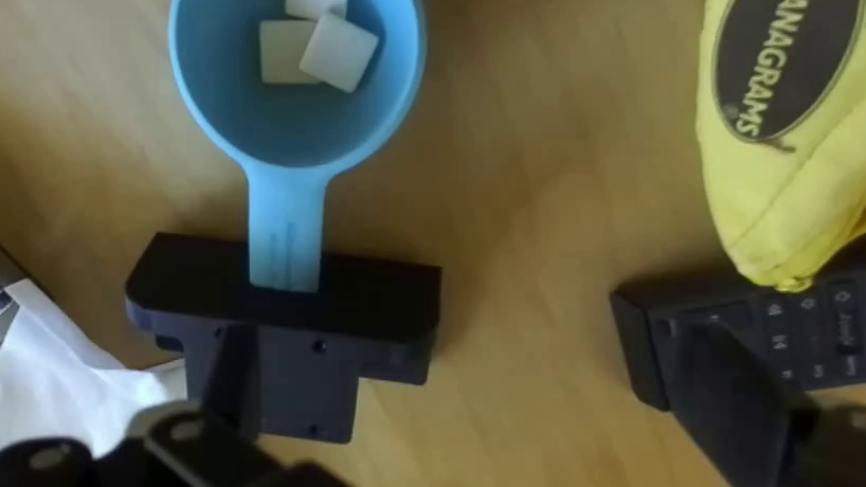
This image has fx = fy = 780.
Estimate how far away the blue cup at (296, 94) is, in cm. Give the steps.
Actual size ≈ 6.4 cm
Edge pixels: (203, 129), (425, 47)
Size in the image = √((425 − 203)² + (129 − 47)²) = 237 px
Distance from the camera = focal length × actual size / size in the image = 780 × 6.4 / 237 = 21.1 cm
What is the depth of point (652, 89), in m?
0.232
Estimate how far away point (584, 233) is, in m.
0.255
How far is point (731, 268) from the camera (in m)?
0.248
